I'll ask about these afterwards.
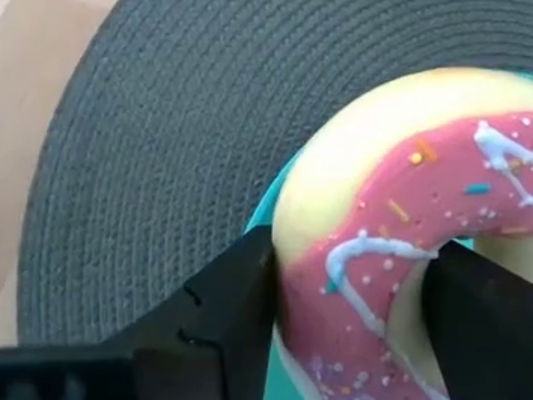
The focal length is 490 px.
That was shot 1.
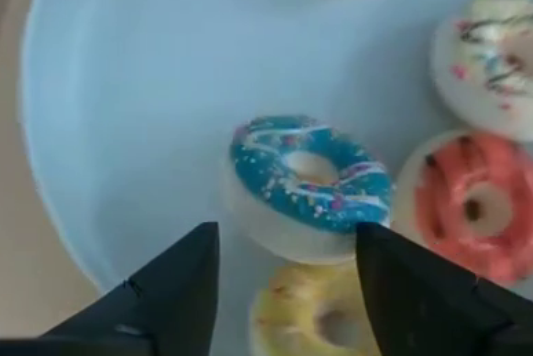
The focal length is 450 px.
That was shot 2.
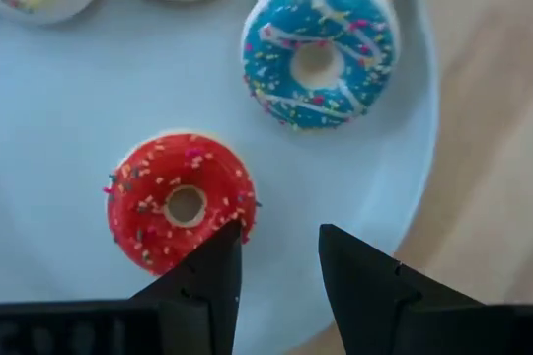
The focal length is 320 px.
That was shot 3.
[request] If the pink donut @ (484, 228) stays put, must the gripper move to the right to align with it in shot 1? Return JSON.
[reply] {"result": true}
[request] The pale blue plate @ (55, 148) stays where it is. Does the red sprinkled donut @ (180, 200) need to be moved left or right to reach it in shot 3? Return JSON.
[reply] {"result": "left"}
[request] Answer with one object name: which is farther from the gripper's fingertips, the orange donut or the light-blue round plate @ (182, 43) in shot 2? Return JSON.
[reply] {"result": "light-blue round plate"}
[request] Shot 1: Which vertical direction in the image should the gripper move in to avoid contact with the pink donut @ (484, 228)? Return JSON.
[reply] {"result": "down"}
